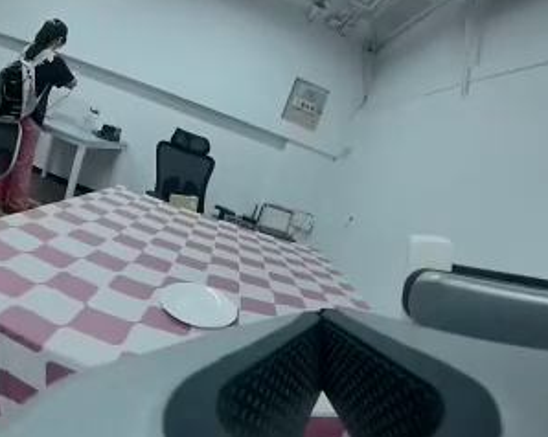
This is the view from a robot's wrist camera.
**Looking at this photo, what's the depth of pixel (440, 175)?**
about 166 cm

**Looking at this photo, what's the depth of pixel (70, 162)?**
about 294 cm

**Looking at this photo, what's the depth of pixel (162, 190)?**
about 205 cm

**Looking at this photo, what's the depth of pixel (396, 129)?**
about 229 cm

